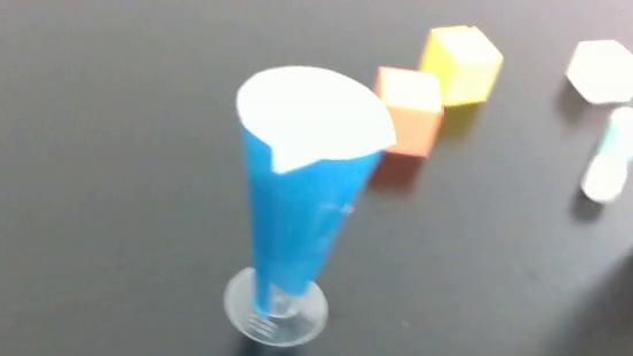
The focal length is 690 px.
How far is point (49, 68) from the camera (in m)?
0.466
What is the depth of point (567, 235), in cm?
42.1
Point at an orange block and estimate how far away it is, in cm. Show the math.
Location: (410, 94)
Opposite edges: (402, 153), (413, 71)
Size in the image = sqrt((413 - 402)^2 + (153 - 71)^2) = 83 px
Real size: about 5.1 cm
Depth = focal length * real size / size in the image = 690 * 5.1 / 83 = 42.4 cm
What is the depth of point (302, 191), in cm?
25.9
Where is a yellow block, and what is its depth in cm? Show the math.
Location: (466, 62)
Opposite edges: (419, 66), (500, 66)
Size in the image = 500 - 419 = 81 px
Real size: about 5.6 cm
Depth = focal length * real size / size in the image = 690 * 5.6 / 81 = 47.7 cm
